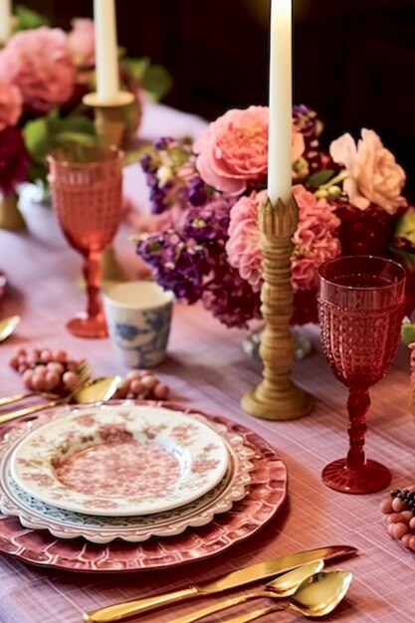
The gold knife near (x=219, y=583) and the pink carnation near (x=305, y=238): distance? Roughly is fine. Say it as you would aloud.

Thirty-seven centimetres

How much distance separates the camera from the brass candlestick holder near (x=277, y=320)? Roughly is fine. Say it as you would aloud.

One hundred fifty-nine centimetres

is the pink glass goblet near (x=360, y=351) more distant from the lens than the blue and white ceramic cup
Return a boolean.

False

